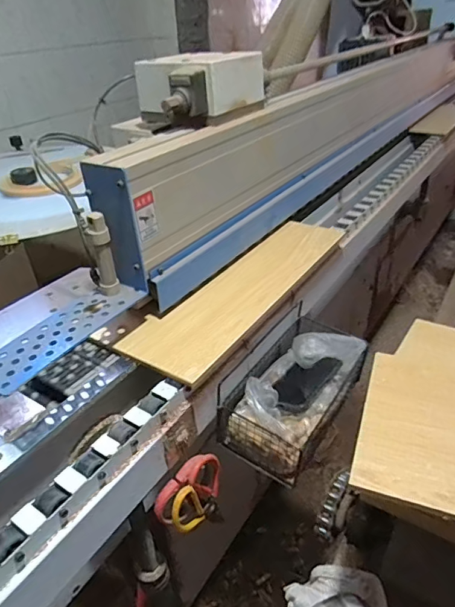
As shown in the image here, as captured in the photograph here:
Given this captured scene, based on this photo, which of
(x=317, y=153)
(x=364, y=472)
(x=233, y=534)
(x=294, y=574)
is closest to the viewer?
(x=364, y=472)

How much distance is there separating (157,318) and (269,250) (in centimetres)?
27.6

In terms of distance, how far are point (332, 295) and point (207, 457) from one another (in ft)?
2.65

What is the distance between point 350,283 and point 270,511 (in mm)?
760

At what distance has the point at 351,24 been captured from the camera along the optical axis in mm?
1791

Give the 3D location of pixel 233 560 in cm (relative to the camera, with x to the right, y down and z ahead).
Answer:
(1.6, 72.7, 125.2)

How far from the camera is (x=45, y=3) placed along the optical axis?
218.9cm

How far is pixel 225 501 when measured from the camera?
1.12 metres

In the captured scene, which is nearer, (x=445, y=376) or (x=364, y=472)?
(x=364, y=472)

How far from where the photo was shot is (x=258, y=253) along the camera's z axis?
2.714ft

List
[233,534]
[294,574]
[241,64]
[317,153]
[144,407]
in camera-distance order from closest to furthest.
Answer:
[144,407] → [241,64] → [317,153] → [233,534] → [294,574]

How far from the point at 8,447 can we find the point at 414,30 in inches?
69.07

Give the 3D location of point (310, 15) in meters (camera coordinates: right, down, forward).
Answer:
(0.304, -1.053, 1.623)

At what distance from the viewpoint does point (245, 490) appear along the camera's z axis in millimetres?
1140

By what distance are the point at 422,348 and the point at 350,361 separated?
0.387 feet

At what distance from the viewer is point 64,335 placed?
557 millimetres

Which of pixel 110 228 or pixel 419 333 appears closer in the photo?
pixel 110 228

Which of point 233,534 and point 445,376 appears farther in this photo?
point 233,534

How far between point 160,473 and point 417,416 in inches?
12.63

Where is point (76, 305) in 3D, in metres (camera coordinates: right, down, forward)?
(-0.206, 0.002, 0.607)

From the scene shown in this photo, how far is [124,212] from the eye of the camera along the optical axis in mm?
567

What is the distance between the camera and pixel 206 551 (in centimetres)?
105.4

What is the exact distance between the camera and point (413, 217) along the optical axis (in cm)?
171.8
